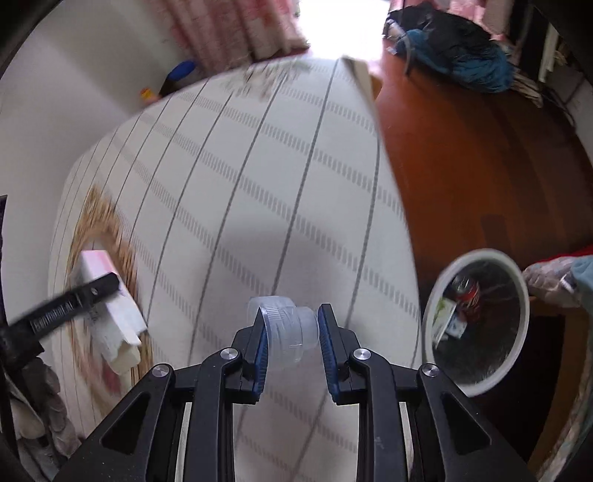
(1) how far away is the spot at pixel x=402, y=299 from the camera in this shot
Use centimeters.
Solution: It's roughly 14.9 centimeters from the lens.
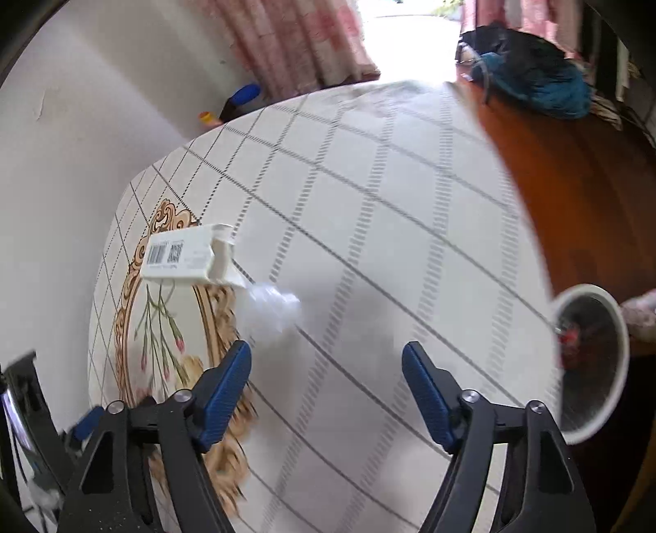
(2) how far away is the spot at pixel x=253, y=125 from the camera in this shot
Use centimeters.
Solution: It's roughly 27.4 centimeters from the lens.
